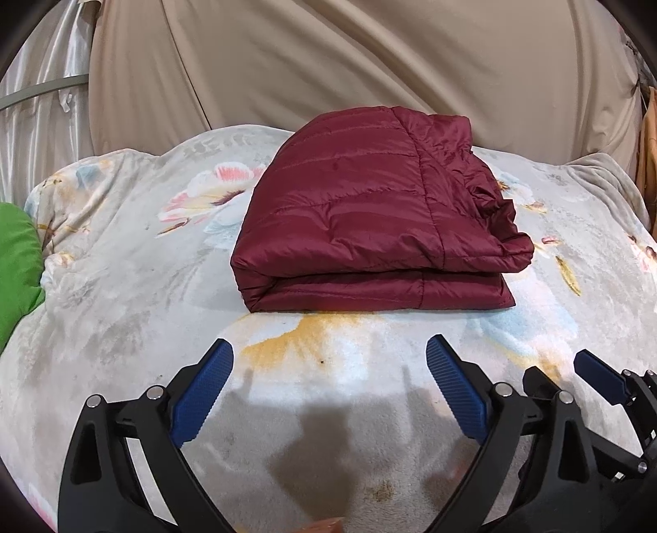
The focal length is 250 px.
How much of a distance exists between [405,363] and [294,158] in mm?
186

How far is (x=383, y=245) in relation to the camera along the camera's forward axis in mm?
149

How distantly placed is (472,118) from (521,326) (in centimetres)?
50.3

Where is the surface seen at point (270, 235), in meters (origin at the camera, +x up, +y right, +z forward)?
(0.021, -0.036, 0.157)

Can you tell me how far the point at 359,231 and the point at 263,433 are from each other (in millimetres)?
133

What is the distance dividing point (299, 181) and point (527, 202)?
38.9 cm

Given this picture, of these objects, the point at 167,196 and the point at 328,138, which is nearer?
the point at 328,138

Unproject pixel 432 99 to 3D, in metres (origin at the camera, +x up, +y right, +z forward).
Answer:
(0.360, 0.223, 0.414)

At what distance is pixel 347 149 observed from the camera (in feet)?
0.665

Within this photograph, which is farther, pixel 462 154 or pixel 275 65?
pixel 275 65

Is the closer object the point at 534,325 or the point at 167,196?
the point at 534,325

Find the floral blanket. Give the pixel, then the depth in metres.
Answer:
[136, 254], 0.281 metres

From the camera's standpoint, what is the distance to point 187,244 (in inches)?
11.42

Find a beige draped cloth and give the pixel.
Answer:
(329, 62)

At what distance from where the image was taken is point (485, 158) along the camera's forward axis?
414 mm

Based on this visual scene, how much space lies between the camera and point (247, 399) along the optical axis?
135 millimetres

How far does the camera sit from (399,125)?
0.220 metres

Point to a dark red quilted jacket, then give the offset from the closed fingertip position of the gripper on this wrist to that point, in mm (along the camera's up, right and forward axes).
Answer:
(370, 213), offset (71, 28, 30)

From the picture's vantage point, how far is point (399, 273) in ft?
0.549

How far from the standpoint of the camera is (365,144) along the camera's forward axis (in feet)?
0.667
